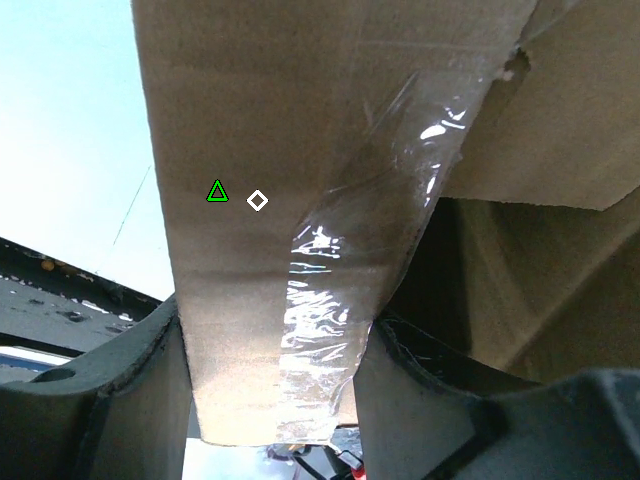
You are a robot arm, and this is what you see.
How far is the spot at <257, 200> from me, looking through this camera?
Approximately 7.9 centimeters
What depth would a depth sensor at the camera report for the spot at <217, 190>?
Approximately 7.6 centimeters
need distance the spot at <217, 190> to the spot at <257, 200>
Approximately 0.8 centimeters
